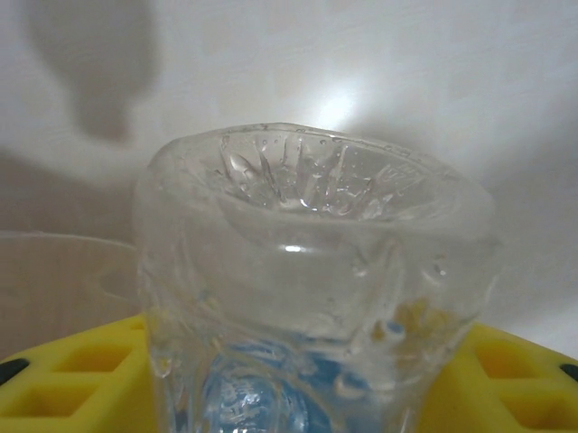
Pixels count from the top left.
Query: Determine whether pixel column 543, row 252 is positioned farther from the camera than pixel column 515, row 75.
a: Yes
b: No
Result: a: Yes
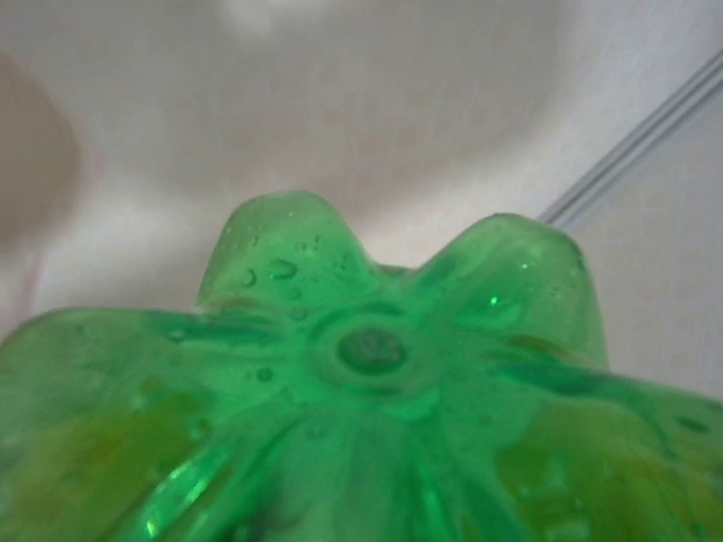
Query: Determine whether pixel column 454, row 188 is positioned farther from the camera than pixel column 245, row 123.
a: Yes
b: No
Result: a: Yes
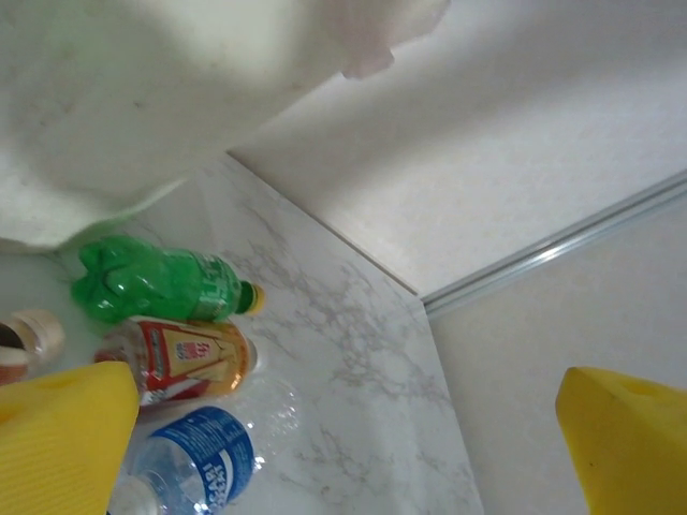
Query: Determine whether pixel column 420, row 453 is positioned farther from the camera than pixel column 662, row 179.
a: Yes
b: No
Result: b: No
